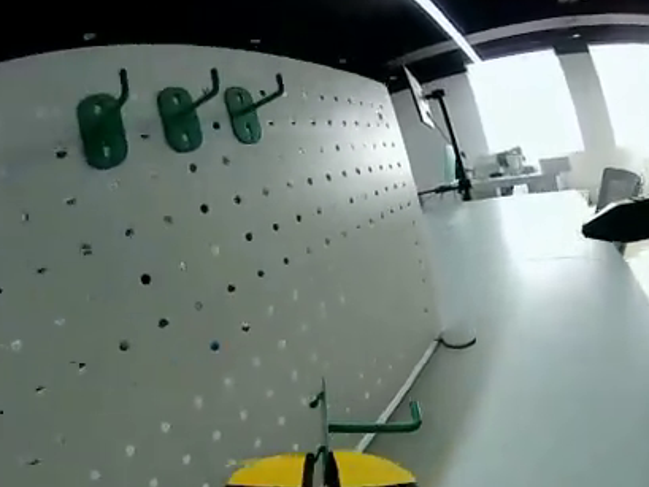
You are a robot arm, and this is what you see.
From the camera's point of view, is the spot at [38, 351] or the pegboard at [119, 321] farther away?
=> pegboard at [119, 321]
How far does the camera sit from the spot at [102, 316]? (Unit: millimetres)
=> 134
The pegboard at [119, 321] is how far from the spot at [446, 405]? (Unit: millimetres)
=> 326
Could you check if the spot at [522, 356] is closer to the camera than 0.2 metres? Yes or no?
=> no
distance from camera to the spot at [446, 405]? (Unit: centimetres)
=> 31.8
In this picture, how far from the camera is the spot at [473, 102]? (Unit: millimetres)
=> 4982
